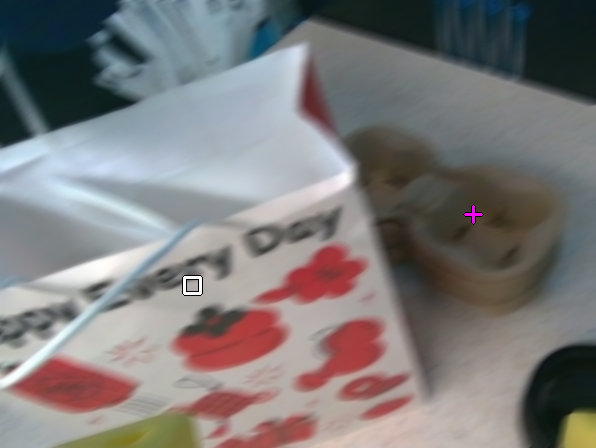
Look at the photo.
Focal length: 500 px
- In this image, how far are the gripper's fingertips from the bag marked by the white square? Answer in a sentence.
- The bag marked by the white square is located 152 millimeters from the end effector's fingertips.
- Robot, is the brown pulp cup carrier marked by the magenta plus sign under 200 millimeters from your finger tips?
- No.
